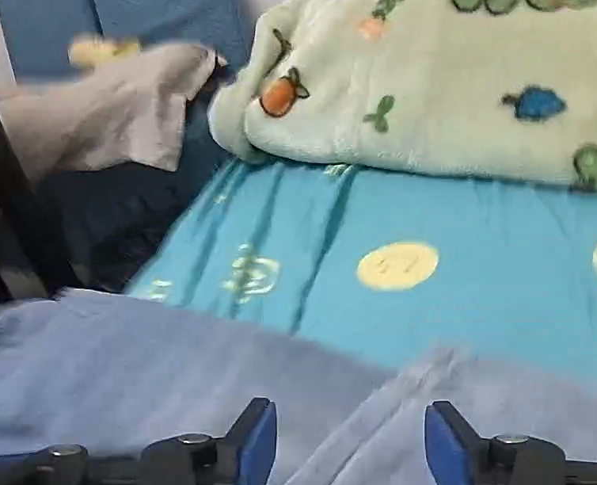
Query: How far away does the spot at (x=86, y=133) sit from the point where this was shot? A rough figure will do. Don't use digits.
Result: ninety-five centimetres
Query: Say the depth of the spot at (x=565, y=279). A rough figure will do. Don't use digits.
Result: thirty-eight centimetres
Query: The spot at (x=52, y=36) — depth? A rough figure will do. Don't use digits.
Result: one hundred twenty-eight centimetres
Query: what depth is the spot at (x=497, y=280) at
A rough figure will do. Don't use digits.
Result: forty centimetres
